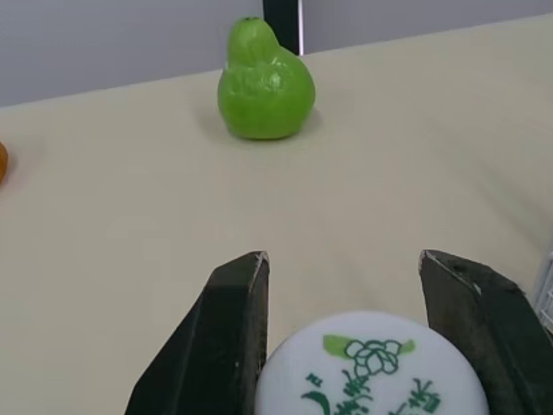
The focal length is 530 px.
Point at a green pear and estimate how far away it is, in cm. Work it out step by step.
Location: (266, 83)
Endpoints: (266, 23), (266, 139)
Size in the image = 139 - 23 = 116 px
True size ≈ 8.4 cm
Depth = focal length × true size / size in the image = 530 × 8.4 / 116 = 38.4 cm
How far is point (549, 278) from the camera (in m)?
0.223
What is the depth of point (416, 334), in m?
0.075
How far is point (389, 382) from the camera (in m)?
0.069
